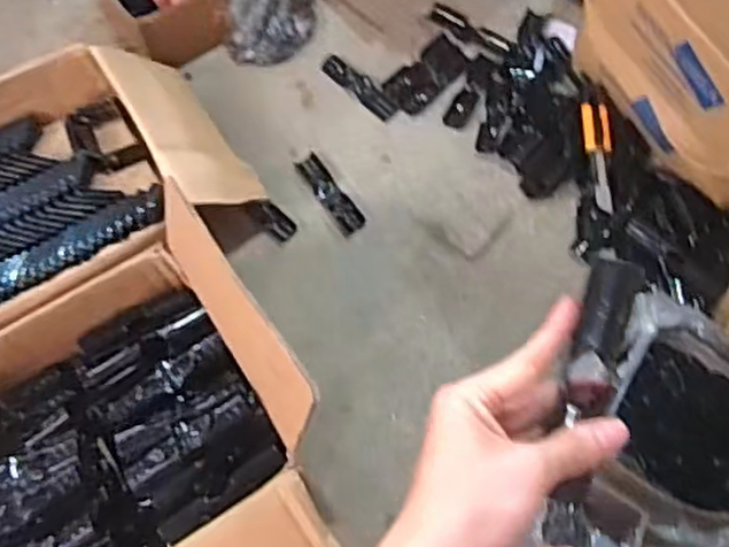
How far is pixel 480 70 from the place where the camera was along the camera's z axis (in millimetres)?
1089

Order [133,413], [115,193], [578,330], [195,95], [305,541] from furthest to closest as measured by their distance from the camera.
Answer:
[195,95] → [115,193] → [133,413] → [305,541] → [578,330]

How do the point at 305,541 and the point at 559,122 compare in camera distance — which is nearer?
the point at 305,541

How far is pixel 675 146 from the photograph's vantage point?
3.053ft

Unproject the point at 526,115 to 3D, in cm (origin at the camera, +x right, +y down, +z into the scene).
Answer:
(21.6, -21.0, 103.9)

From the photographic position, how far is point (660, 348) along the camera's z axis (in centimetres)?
86.5

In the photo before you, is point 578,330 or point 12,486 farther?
point 12,486

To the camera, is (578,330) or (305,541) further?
(305,541)

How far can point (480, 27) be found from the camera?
44.60 inches

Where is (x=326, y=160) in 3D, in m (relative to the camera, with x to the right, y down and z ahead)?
(-0.050, -0.150, 1.048)

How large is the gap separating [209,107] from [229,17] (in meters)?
0.130

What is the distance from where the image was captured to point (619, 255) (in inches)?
37.53

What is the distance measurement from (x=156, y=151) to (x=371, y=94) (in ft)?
1.059

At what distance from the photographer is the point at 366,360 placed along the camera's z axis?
3.077 feet

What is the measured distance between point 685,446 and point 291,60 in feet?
2.393

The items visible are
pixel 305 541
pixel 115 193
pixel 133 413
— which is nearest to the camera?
pixel 305 541

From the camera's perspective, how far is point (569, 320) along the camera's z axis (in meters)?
0.412

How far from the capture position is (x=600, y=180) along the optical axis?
964 mm

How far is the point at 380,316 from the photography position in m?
0.962

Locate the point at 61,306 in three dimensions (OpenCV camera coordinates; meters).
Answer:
(-0.323, 0.035, 0.860)

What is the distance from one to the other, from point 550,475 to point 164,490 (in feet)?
1.561

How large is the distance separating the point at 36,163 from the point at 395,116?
1.520 feet

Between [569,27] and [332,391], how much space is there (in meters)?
0.618
